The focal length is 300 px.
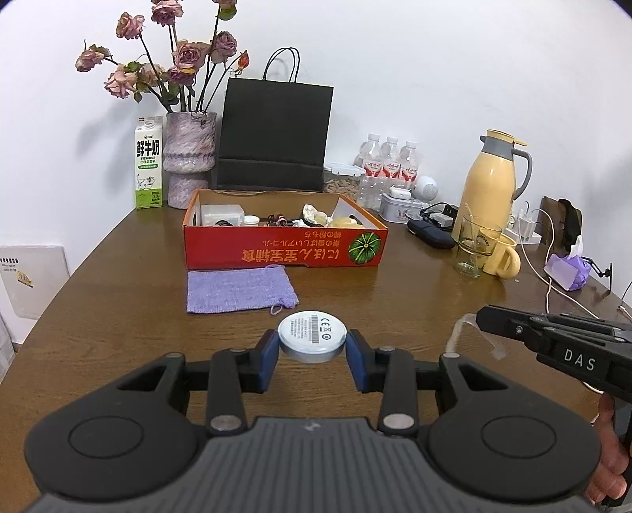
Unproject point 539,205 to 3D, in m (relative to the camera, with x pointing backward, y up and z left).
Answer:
(-1.004, 0.261, -1.000)

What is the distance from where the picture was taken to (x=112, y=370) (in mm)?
224

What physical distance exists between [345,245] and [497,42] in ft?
3.145

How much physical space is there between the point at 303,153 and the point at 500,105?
2.452ft

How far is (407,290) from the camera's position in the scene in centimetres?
44.2

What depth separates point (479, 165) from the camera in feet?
1.978

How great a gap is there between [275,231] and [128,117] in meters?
0.591

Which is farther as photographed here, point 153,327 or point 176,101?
point 176,101

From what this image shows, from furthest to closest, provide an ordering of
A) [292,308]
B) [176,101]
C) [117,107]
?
[117,107], [176,101], [292,308]

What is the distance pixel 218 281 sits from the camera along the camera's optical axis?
38.7cm

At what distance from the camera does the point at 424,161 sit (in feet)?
2.714

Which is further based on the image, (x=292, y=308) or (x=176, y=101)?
(x=176, y=101)

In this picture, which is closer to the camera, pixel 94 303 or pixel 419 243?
pixel 94 303

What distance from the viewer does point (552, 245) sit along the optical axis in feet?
3.061

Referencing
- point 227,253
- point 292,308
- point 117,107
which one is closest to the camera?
point 292,308

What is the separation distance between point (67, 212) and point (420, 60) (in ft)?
3.797

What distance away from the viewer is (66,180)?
24.45 inches

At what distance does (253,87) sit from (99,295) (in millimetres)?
527

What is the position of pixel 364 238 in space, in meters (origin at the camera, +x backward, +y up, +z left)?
(-0.465, 0.041, -0.081)

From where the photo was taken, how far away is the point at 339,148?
2.517 feet

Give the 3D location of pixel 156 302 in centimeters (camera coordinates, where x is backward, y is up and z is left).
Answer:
(-33.2, -4.7, 19.7)

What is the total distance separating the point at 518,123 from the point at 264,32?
0.923 metres

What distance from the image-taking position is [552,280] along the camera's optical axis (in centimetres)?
56.8
